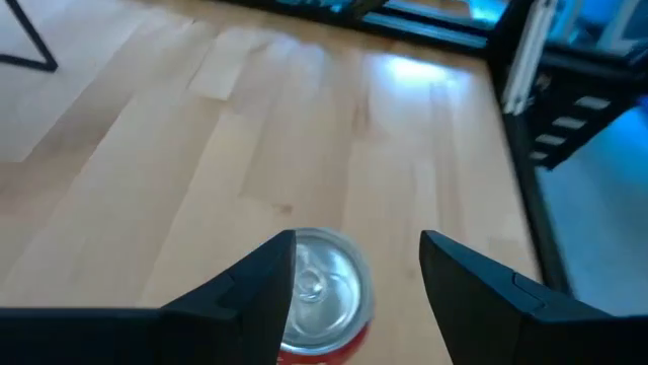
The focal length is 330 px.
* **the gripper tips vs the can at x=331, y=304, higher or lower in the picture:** higher
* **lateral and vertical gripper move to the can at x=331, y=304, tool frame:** left: 8 millimeters, then down: 38 millimeters
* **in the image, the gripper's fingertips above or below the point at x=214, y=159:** below
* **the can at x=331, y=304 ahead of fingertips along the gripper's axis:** 15 millimeters
